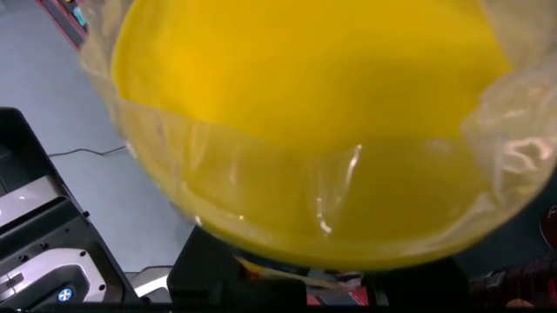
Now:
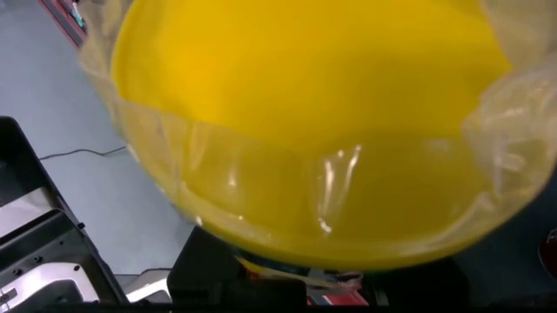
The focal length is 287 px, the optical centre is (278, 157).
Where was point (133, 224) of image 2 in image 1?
[132, 223]
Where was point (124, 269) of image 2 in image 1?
[125, 267]
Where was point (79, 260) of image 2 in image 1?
[85, 246]
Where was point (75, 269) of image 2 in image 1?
[81, 254]
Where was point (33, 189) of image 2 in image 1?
[38, 178]
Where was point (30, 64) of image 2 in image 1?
[29, 64]
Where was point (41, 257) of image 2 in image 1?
[46, 244]
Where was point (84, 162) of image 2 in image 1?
[83, 161]
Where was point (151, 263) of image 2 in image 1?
[151, 261]
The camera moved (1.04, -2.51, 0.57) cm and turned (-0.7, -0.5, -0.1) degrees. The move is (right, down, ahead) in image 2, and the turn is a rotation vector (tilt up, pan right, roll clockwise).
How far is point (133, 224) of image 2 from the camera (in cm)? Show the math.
In image 1: (132, 223)
Lens distortion: small
With the camera's turn undone = (132, 223) rotated by (0.7, 0.5, 0.1) degrees = (135, 219)
Disparity in y = 219 − 224 = -5 px, too small to triangulate
Estimated depth ≈ 131.5 cm
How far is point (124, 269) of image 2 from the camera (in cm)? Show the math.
In image 1: (125, 267)
Lens distortion: small
With the camera's turn undone = (125, 267) rotated by (0.7, 0.5, 0.1) degrees = (129, 262)
Disparity in y = 262 − 269 = -7 px, too small to triangulate
Estimated depth ≈ 121.7 cm
